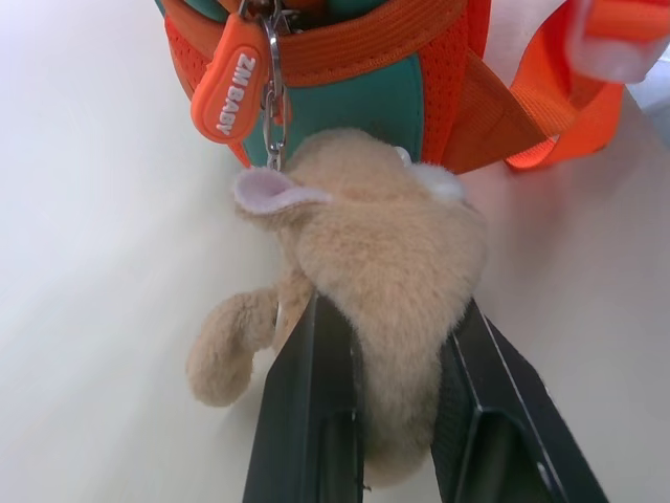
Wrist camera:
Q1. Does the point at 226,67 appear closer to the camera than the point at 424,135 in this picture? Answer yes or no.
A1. Yes

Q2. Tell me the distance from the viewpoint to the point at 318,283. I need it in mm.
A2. 76 mm

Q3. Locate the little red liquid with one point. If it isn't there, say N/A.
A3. N/A

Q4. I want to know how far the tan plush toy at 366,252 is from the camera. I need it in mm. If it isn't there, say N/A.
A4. 73 mm

